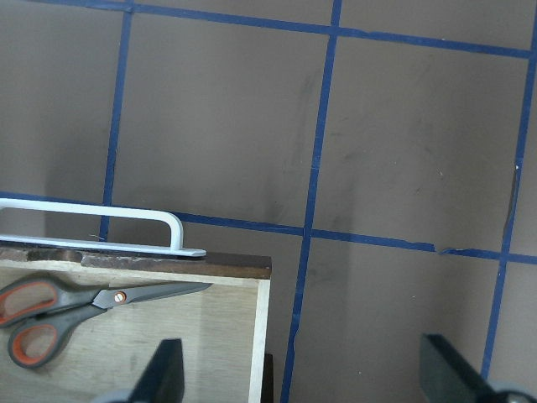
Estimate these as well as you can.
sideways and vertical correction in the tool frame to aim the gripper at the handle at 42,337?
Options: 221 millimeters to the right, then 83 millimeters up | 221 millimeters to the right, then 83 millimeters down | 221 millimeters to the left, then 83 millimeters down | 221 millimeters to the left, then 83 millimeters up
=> 221 millimeters to the left, then 83 millimeters down
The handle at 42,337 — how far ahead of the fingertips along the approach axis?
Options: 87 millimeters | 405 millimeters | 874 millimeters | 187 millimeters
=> 187 millimeters
